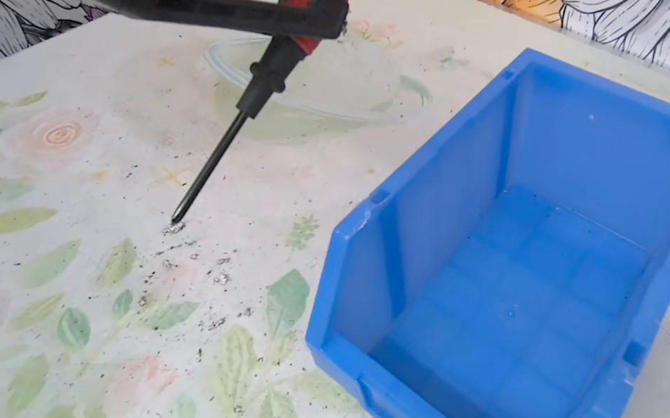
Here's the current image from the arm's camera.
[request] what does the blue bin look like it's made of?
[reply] Molded plastic
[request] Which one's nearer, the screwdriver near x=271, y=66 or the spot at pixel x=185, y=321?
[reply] the screwdriver near x=271, y=66
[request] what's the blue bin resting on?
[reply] The blue bin is on a pale surface with a leaf and flower print.
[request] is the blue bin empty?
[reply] Yes, there's nothing sitting in the blue bin.
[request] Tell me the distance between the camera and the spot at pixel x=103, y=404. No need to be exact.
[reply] 33 centimeters
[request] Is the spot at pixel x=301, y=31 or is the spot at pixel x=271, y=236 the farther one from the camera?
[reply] the spot at pixel x=271, y=236
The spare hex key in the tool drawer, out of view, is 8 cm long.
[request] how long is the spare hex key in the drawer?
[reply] The spare hex key is 8 cm long.
